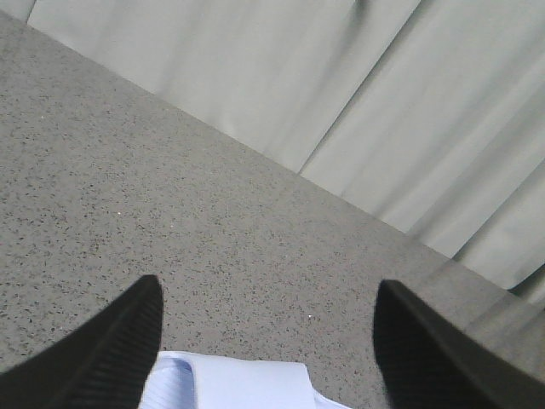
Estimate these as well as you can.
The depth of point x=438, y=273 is 714 millimeters.
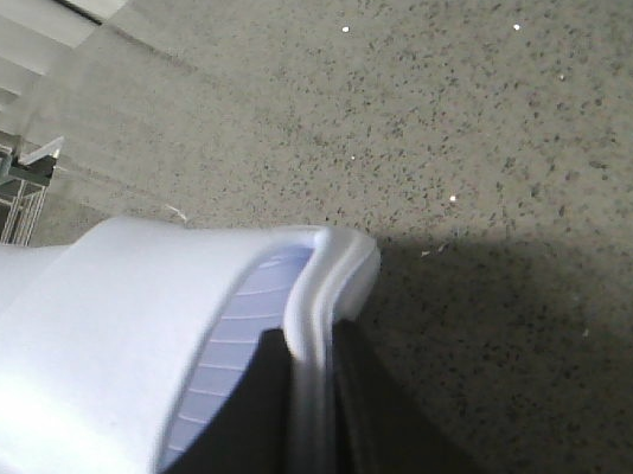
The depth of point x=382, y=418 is 81 millimeters.
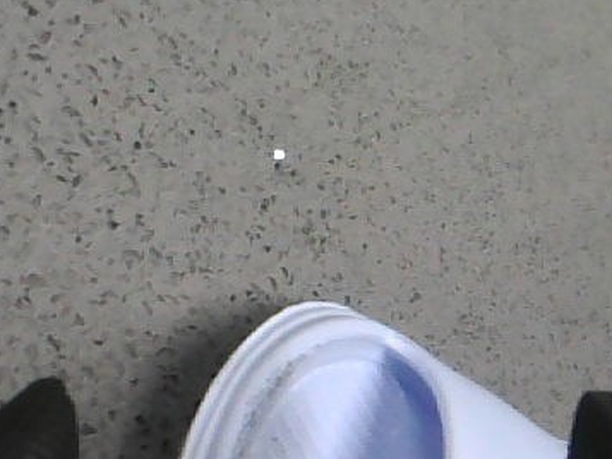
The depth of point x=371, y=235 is 245 millimeters.
